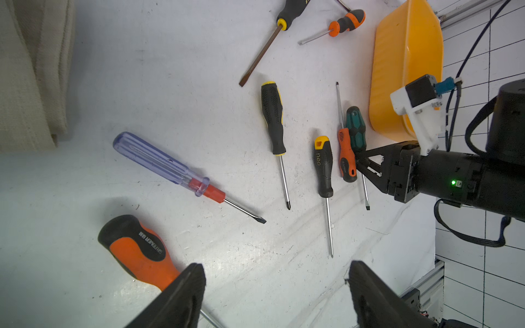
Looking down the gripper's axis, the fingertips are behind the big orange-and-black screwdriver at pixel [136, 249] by 4cm.
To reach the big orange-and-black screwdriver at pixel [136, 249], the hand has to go left.
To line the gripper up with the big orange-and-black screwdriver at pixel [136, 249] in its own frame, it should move 11cm left and 3cm down.
